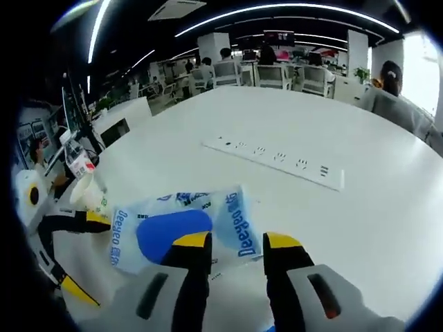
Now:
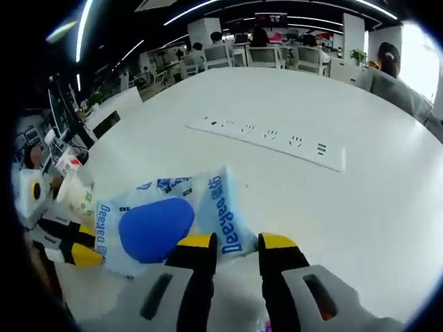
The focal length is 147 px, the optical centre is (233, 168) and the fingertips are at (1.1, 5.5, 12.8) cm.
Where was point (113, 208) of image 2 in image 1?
[130, 214]
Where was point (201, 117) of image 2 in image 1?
[215, 136]
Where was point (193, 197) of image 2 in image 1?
[211, 210]
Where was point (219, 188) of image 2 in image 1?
[235, 203]
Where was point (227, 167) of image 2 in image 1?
[242, 186]
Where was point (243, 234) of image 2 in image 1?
[256, 240]
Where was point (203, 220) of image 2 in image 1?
[220, 229]
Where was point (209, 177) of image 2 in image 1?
[226, 193]
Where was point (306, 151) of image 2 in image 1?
[311, 173]
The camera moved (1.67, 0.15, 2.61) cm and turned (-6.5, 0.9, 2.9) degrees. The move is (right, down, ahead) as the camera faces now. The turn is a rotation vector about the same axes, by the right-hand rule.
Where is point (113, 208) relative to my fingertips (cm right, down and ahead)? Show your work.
Same point in image 1: (130, 214)
Lens distortion: too large to triangulate
Estimated depth ≈ 15.3 cm
Right of the camera ≈ -17.6 cm
Down from the camera ≈ 5.8 cm
Offset = (right, down, depth) − fingertips = (-17.6, 5.8, 15.3) − (1.1, 5.5, 12.8) = (-18.7, 0.3, 2.5) cm
Between the fingers? no
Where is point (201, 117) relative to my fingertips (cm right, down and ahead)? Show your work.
Same point in image 1: (215, 136)
Lens distortion: small
With the camera's turn undone = (215, 136) rotated by (6.5, -0.9, -2.9) degrees = (210, 119)
Shift in x = 210 − 201 = 9 px, too small to triangulate
Estimated depth ≈ 30.7 cm
Right of the camera ≈ -7.2 cm
Down from the camera ≈ -11.5 cm
Offset = (right, down, depth) − fingertips = (-7.2, -11.5, 30.7) − (1.1, 5.5, 12.8) = (-8.3, -17.0, 17.9) cm
Between the fingers? no
